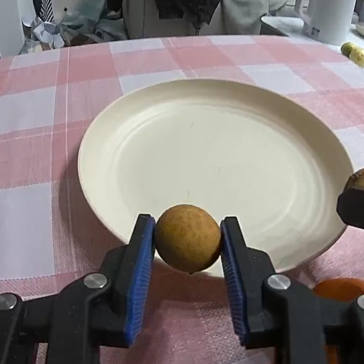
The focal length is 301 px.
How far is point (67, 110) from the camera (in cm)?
27.7
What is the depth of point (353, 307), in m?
0.07
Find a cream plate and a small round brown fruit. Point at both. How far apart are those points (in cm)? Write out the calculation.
Cream plate: pixel (146, 114), depth ≈ 25.5 cm
Small round brown fruit: pixel (187, 238), depth ≈ 10.6 cm
Gap across the image ≈ 7.1 cm
Depth gap = 25.5 − 10.6 = 14.9 cm
Distance = √(gap across the image² + depth gap²) = √(7.1² + 14.9²) = 16.5 cm
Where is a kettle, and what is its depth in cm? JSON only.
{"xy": [329, 2], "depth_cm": 70.6}
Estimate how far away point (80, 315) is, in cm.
6.4
